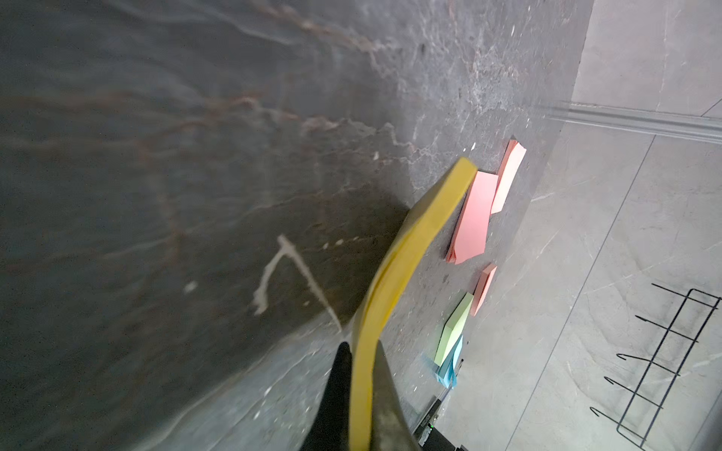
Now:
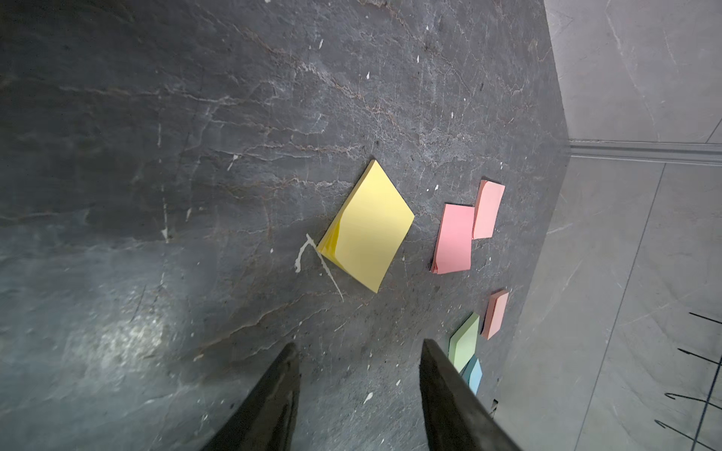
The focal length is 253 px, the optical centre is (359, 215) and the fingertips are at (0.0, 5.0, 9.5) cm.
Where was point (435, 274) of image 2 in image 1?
[451, 264]
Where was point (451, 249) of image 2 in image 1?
[470, 231]
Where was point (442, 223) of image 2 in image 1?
[469, 197]
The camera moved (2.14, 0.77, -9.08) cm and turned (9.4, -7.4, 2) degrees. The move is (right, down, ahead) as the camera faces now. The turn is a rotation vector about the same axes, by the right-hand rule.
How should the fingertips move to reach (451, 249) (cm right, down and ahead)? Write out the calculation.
Match in image 1: (470, 231)
Lens distortion: small
Without the rotation = (470, 231) rotated by (-9.4, 7.4, -2) degrees = (516, 271)
Disparity in x = 516 - 451 = 65 px
Pixels from centre = 516 - 359 = 157 px
Depth = (focal length * move right - pixels from centre * move ahead) / disparity = (253 * 2.14 - 157 * (-9.08)) / 65 = (541.42 - (-1425.56)) / 65 = 1966.98 / 65 = 30.3 cm
Right of the camera: about 11.0 cm
Down from the camera: about 3.8 cm
Offset = (right, down, depth) - fingertips = (11.0, 3.8, 30.3) - (0.0, 5.0, 9.5) = (11.0, -1.2, 20.8) cm
Between the fingers? no
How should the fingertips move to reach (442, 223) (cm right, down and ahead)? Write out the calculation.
Match in image 1: (469, 197)
Lens distortion: small
Without the rotation = (469, 197) rotated by (-9.4, 7.4, -2) degrees = (511, 234)
Disparity in x = 511 - 442 = 69 px
Pixels from centre = 511 - 359 = 152 px
Depth = (focal length * move right - pixels from centre * move ahead) / disparity = (253 * 2.14 - 152 * (-9.08)) / 69 = (541.42 - (-1380.16)) / 69 = 1921.58 / 69 = 27.8 cm
Right of the camera = (x - centre x) * depth / focal length = (442 - 359) * 27.8 / 253 = 9.1 cm
Down from the camera = (y - centre y) * depth / focal length = (223 - 215) * 27.8 / 253 = 0.9 cm
Offset = (right, down, depth) - fingertips = (9.1, 0.9, 27.8) - (0.0, 5.0, 9.5) = (9.1, -4.1, 18.3) cm
Between the fingers? no
